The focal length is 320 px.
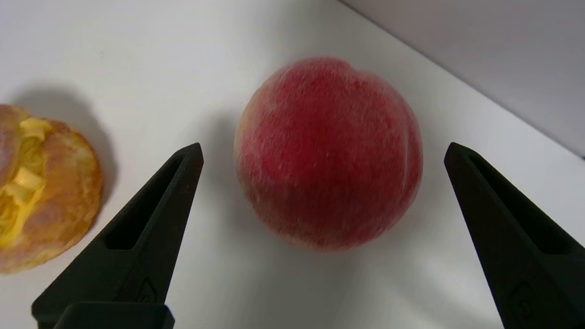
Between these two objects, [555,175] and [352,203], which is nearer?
[352,203]

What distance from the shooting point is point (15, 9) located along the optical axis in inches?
7.81

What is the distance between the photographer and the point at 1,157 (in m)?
0.129

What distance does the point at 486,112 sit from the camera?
0.608 feet

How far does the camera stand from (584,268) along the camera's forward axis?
0.238 ft

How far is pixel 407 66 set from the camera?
0.627 ft

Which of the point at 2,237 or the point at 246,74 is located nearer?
the point at 2,237

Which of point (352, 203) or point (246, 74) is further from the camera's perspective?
point (246, 74)

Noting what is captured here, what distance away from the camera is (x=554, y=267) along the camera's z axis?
0.073 metres

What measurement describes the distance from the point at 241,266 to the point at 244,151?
0.085 metres

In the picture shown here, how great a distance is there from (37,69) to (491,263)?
9.66 inches

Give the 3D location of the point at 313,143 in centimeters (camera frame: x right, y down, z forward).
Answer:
(0.6, -0.6, 9.5)

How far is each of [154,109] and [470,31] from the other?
0.171 metres

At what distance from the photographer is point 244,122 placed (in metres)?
0.114

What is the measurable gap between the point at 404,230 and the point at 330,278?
0.048 m

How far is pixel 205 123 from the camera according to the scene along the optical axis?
18.6cm

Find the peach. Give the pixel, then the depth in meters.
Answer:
(327, 152), 0.094 meters

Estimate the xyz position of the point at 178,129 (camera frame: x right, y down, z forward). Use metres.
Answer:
(-0.066, -0.020, 0.185)
